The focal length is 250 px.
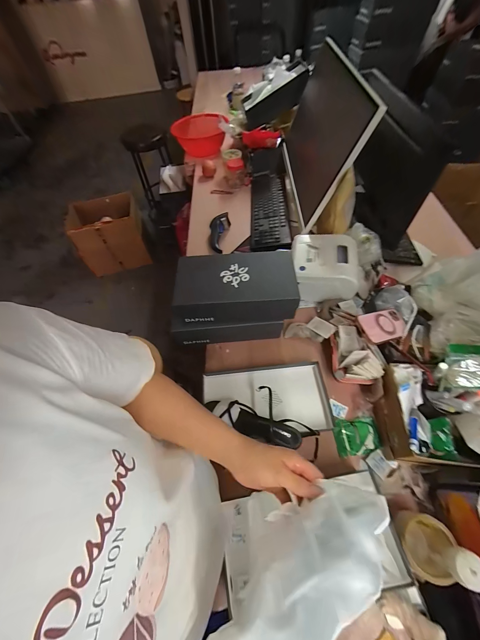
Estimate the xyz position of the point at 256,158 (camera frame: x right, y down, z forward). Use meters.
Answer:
(0.070, -0.695, 1.058)

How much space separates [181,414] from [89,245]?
1582 mm

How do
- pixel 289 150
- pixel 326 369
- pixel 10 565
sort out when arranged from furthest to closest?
pixel 289 150 > pixel 326 369 > pixel 10 565

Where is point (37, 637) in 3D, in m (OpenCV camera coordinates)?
(-0.117, 0.183, 0.141)

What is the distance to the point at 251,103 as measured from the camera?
1.112 metres

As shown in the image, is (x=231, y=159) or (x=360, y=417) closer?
(x=360, y=417)

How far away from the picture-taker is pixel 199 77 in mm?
2112

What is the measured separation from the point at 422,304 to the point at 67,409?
2.392 feet

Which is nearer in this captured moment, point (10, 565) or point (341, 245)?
point (10, 565)

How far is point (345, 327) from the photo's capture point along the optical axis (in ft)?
2.086

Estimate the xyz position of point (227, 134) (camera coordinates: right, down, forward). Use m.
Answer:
(-0.061, -0.886, 1.174)

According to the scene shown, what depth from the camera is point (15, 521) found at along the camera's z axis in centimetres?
14.6

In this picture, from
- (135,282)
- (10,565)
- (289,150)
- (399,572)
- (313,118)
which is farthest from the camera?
(135,282)

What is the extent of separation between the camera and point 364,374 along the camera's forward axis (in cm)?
55.9

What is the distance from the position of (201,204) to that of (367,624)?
125.8 cm

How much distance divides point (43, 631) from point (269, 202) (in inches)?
44.47

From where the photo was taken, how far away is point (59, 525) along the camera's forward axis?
162 millimetres

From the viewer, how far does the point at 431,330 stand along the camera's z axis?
0.568m

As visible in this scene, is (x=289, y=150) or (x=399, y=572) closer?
(x=399, y=572)

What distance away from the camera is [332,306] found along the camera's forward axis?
722mm

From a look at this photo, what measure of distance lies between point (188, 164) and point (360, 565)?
4.984 ft

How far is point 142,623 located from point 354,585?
0.209 meters

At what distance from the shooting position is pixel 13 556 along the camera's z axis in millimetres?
141
